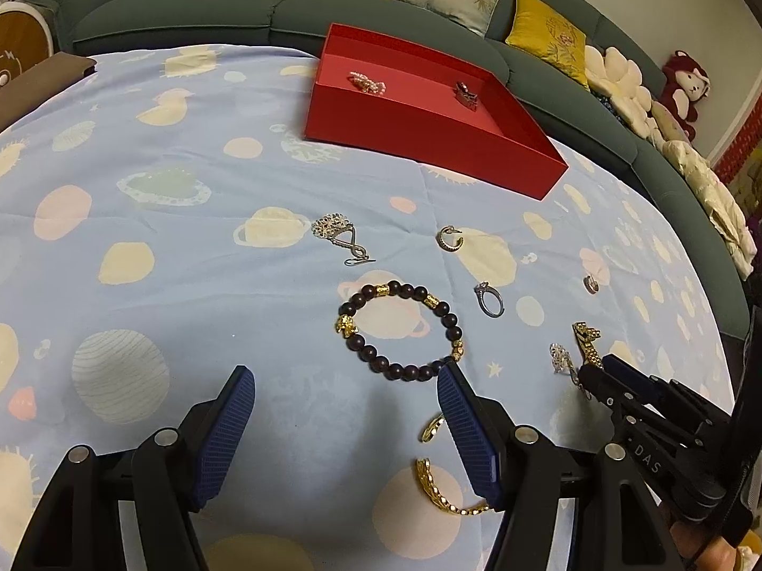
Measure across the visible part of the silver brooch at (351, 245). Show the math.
True size ~ 4.0 cm
Edges: (320, 218), (369, 261)
Size in pixels = sqrt((369 - 320)**2 + (261 - 218)**2) = 65 px
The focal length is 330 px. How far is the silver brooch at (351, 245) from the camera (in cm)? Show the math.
Depth = focal length * true size / size in pixels = 330 * 4.0 / 65 = 20.3 cm
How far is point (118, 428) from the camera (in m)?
0.11
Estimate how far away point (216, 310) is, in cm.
15.1
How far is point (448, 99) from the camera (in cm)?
36.3
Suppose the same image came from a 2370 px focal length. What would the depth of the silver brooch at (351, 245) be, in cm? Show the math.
Depth = focal length * true size / size in pixels = 2370 * 4.0 / 65 = 145.8 cm
